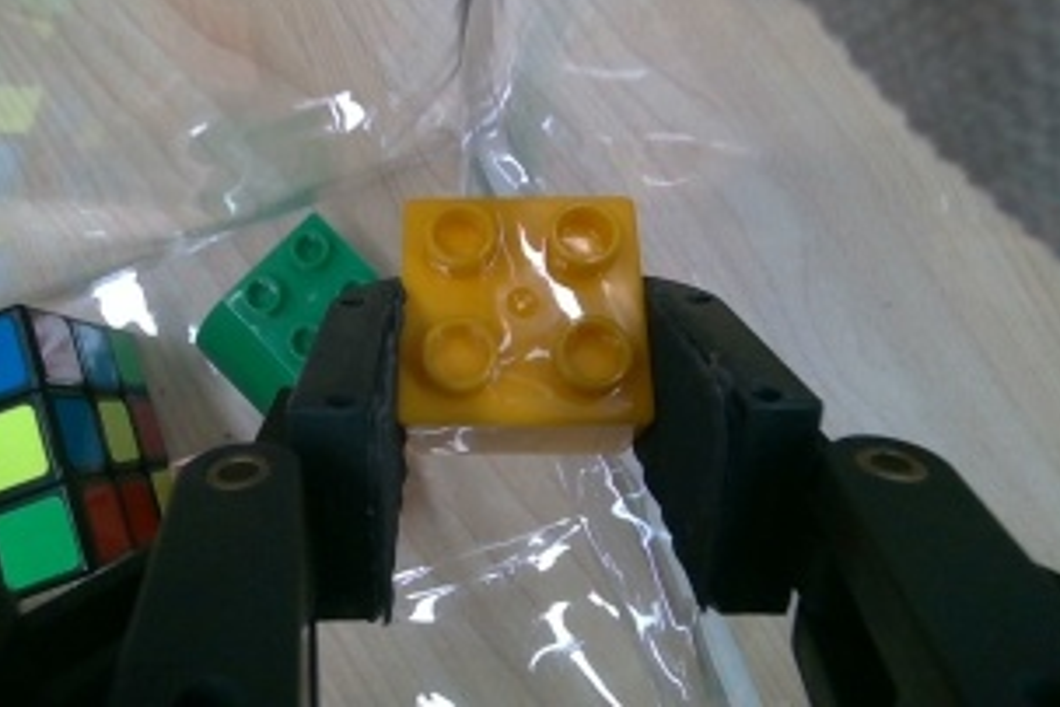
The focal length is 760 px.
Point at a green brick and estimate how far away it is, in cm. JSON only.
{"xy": [260, 327], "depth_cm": 18.7}
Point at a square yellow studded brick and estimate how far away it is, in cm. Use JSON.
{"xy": [523, 274], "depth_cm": 9.7}
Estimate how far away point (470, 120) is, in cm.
21.9
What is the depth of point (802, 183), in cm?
21.9
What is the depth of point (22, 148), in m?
0.21
